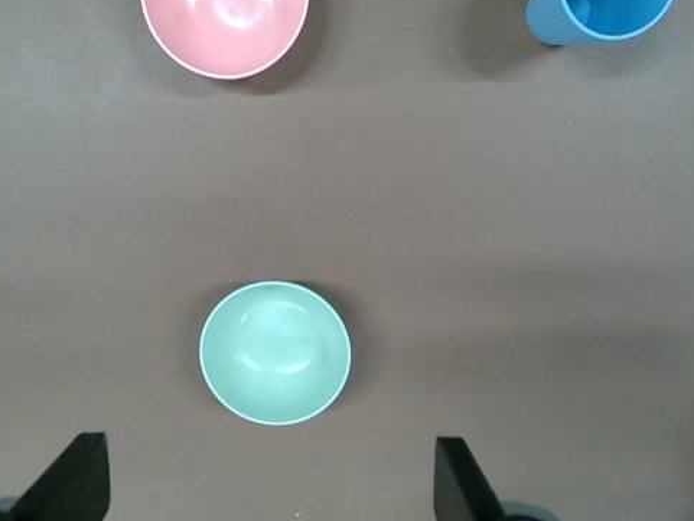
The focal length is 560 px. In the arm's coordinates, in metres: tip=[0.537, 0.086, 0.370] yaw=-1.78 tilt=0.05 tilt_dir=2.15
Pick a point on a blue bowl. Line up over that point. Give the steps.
Blue bowl: pixel (276, 348)
Spot straight below the gripper: (313, 248)
Error right in the picture ≈ -0.037 m
Error up in the picture ≈ -0.098 m
Picture right, in the arm's axes = (cos(yaw), sin(yaw)) = (cos(-1.78), sin(-1.78)) = (-0.208, -0.978)
Picture up, in the arm's axes = (-sin(yaw), cos(yaw)) = (0.978, -0.208)
Move = error right × picture right + error up × picture up = -0.037 × (-0.208, -0.978) + (-0.098) × (0.978, -0.208) = (-0.088, 0.057) m
Goal = tip + move = (0.537, 0.086) + (-0.088, 0.057) = (0.449, 0.143) m
Length of the move = √((-0.088)² + 0.057²) = 0.105 m
Lined up before the move (within 0.02 m)? 0.105 ≥ 0.02, so no
